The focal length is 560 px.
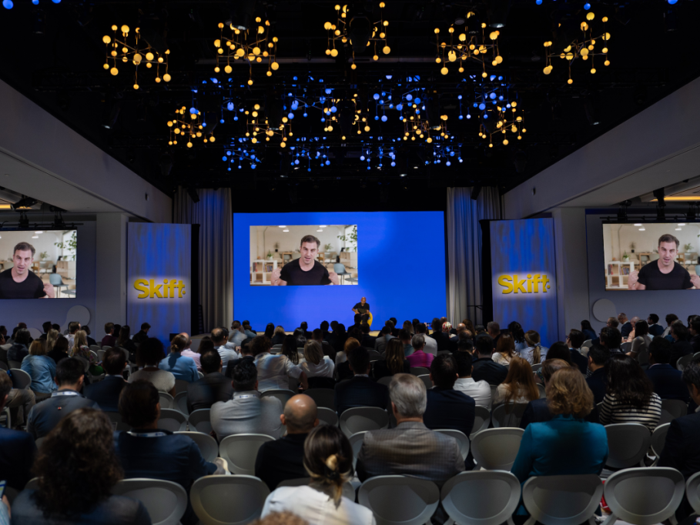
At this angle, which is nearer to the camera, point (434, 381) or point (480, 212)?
point (434, 381)

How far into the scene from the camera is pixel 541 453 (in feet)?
10.00

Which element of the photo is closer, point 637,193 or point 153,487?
point 153,487

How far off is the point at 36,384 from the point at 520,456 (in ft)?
18.2

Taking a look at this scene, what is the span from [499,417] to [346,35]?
14.7ft

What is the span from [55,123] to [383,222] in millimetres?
9565

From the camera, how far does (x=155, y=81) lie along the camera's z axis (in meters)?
9.28

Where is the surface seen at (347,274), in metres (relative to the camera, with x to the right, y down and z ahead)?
(-0.07, 0.35, 16.13)

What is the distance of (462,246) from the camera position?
16694 millimetres

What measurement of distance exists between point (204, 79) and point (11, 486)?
8.01m

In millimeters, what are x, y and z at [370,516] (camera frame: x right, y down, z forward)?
(72, 880, 1930)

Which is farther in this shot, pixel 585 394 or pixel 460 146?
pixel 460 146

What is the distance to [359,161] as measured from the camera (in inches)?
576

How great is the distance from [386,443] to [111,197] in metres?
10.5

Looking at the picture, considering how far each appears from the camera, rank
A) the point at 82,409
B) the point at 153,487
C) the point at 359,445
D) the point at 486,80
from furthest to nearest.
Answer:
the point at 486,80 → the point at 359,445 → the point at 153,487 → the point at 82,409

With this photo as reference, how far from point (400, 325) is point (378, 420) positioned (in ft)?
41.8

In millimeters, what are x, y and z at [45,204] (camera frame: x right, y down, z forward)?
(-7611, -1455, 13691)

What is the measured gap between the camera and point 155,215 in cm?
1499

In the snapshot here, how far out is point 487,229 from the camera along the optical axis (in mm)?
14724

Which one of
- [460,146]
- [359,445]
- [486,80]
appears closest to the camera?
[359,445]

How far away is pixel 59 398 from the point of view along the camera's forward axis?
3752mm

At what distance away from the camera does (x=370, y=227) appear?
16507 millimetres

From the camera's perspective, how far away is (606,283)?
13782 mm
